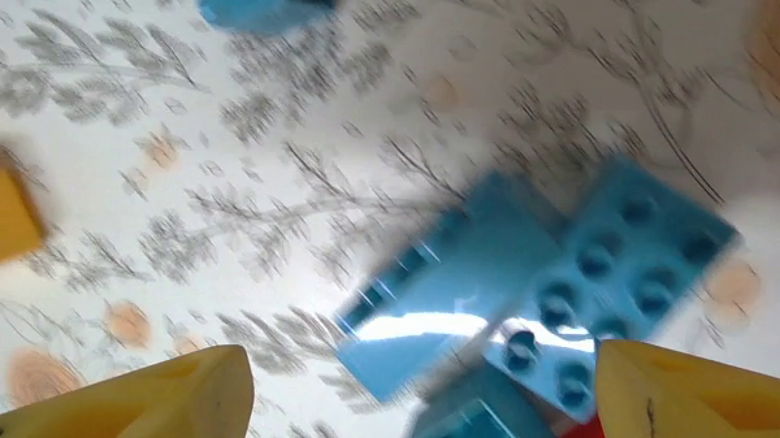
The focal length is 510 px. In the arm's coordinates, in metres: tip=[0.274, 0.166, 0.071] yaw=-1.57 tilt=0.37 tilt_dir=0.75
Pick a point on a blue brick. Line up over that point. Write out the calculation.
Blue brick: at (479, 436)
Where the gripper would land: (452, 302)
Gap right in the picture: about 0.005 m
Gap up in the picture: about -0.045 m
Picture right, in the arm's axes = (cos(yaw), sin(yaw)) = (cos(-1.57), sin(-1.57)) = (0.001, -1.000)
Picture up, in the arm's axes = (-sin(yaw), cos(yaw)) = (1.000, 0.001)
Move = gap right * picture right + gap up * picture up = 0.005 * (0.001, -1.000) + (-0.045) * (1.000, 0.001) = (-0.045, -0.005) m
Goal = tip + move = (0.274, 0.166) + (-0.045, -0.005) = (0.229, 0.161) m
Distance to move = sqrt((-0.045)^2 + (-0.005)^2) = 0.045 m
Lined up to begin with (within 0.02 m)? 0.045 >= 0.02, so no
